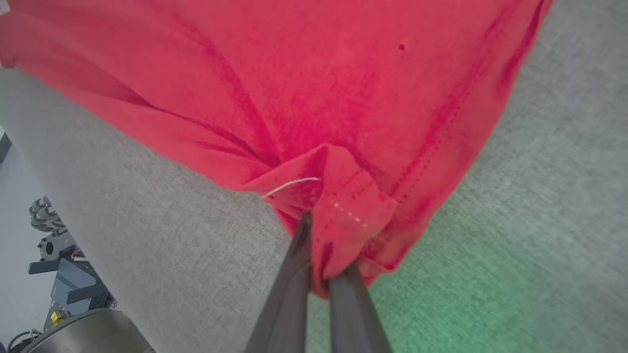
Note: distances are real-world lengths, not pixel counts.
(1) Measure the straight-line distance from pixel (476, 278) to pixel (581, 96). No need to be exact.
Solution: 3 inches
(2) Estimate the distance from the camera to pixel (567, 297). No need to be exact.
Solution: 3 inches
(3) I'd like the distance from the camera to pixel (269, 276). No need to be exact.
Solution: 5 inches
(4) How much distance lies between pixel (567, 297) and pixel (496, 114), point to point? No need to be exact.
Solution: 3 inches
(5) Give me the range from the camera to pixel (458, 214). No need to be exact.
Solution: 4 inches
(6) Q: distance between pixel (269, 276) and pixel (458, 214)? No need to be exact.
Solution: 4 inches
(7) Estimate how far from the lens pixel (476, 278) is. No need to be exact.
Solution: 4 inches
